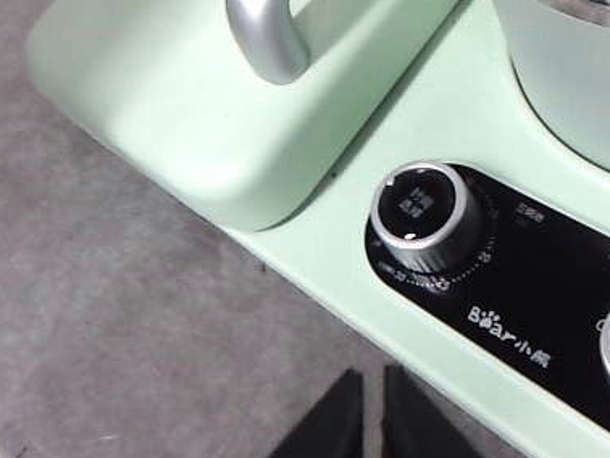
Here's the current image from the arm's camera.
Question: Estimate how far from the lens the point at (402,45) is. [inches] Leave out the unit.
Answer: 10.7

Question: From this vantage point, how far off is the point at (225,416)? [inches] Leave out the unit.
Answer: 12.6

Question: Depth of the point at (231,20) from the viewer? [inches] Leave out the unit.
Answer: 9.8

Question: Farther one, the point at (573,333) or the point at (442,149)?
Answer: point at (442,149)

Question: How far do you reckon the point at (505,276) is from the point at (573,333)? [inches] Leave out the unit.
Answer: 1.1

Question: does the point at (505,276) exceed 4 inches in distance from the camera
(yes/no)
Answer: yes

